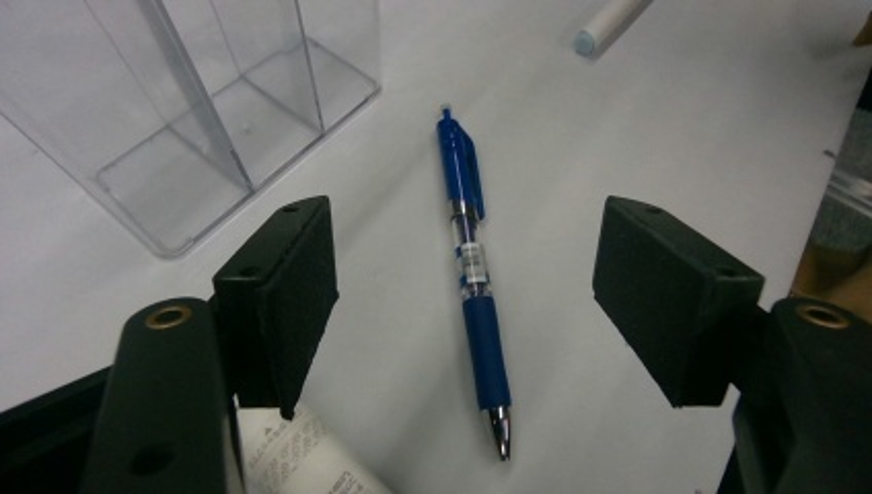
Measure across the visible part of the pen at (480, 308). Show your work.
Physical size ≈ 13.7 cm
Edges: (453, 121), (502, 459)
Size in the image = √((502 − 453)² + (459 − 121)²) = 342 px
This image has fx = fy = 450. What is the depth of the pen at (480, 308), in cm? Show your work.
Depth = focal length × physical size / size in the image = 450 × 13.7 / 342 = 18.0 cm
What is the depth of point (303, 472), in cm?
12.2
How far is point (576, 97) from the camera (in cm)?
22.7
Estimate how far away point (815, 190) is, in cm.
21.1
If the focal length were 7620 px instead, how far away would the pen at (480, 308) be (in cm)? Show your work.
Depth = focal length × physical size / size in the image = 7620 × 13.7 / 342 = 305.2 cm
